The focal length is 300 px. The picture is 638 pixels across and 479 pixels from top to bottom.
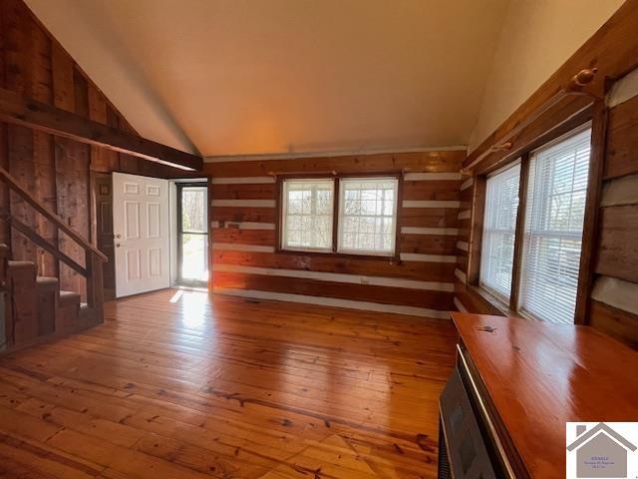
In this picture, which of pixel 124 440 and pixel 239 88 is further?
pixel 239 88

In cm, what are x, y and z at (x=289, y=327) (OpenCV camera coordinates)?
(-35, 106, 357)

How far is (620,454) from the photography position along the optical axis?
522 mm

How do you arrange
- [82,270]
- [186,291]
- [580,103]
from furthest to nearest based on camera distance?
1. [186,291]
2. [82,270]
3. [580,103]

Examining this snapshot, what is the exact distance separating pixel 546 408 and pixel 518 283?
1.87 metres

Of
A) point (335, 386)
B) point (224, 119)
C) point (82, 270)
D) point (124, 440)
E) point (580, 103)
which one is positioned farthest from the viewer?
point (224, 119)

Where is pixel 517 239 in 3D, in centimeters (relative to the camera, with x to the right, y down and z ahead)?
(148, 0, 220)

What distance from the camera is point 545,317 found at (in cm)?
186

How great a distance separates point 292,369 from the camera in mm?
2561

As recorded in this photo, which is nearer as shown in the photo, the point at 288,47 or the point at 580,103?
the point at 580,103

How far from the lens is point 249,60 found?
3.24 m

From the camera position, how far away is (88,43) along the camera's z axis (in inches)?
136

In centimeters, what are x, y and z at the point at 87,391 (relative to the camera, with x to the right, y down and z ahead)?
(-171, 112, 218)

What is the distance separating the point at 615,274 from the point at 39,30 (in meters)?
5.65

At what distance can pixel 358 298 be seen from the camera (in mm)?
4324

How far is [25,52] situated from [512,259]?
18.0 feet

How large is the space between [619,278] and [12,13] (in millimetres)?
5666

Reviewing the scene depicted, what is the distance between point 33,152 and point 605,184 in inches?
204

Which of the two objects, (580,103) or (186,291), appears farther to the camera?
(186,291)

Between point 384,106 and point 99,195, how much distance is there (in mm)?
4307

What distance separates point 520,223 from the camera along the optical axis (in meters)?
2.19

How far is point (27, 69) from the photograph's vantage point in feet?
11.2

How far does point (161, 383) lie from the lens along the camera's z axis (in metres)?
2.30
